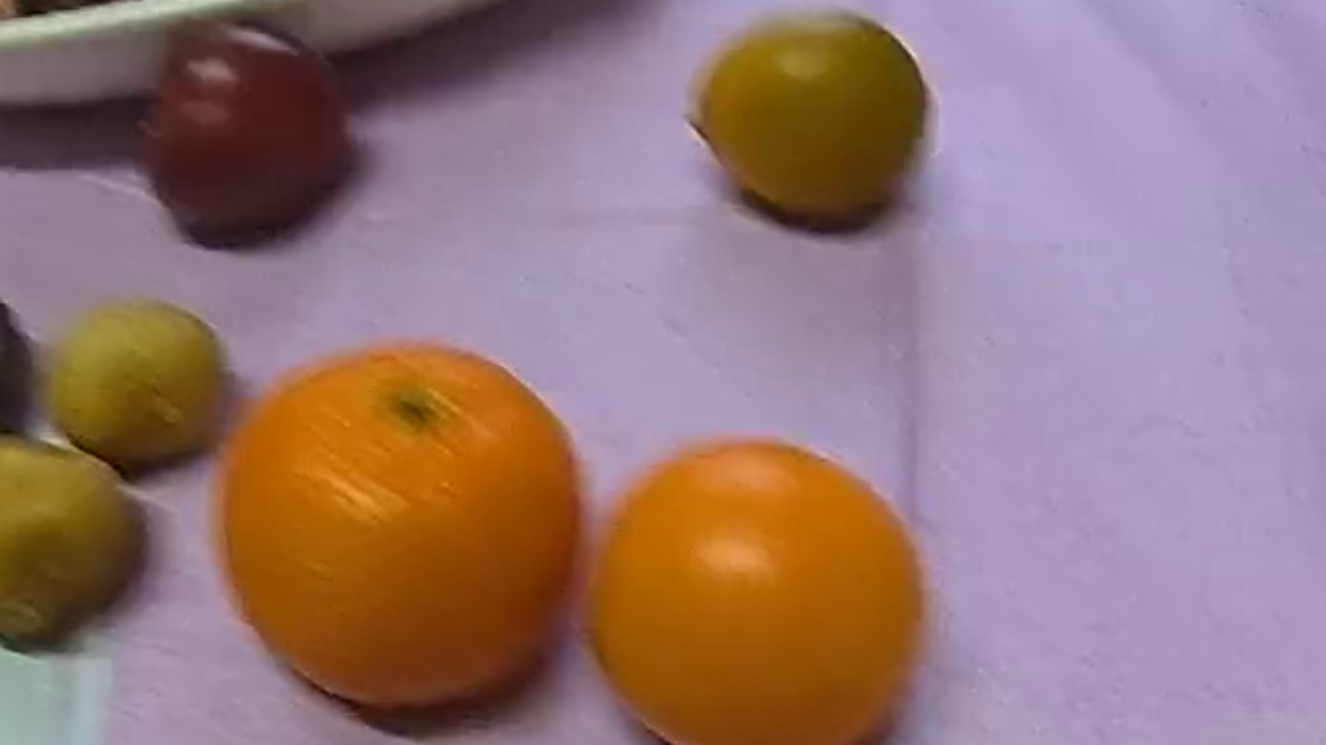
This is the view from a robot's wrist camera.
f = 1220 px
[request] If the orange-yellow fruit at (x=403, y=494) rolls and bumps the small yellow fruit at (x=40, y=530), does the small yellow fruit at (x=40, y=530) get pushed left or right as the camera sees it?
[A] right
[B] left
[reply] [B]
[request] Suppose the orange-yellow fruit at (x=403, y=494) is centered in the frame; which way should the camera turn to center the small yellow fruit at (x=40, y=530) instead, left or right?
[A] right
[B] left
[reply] [B]
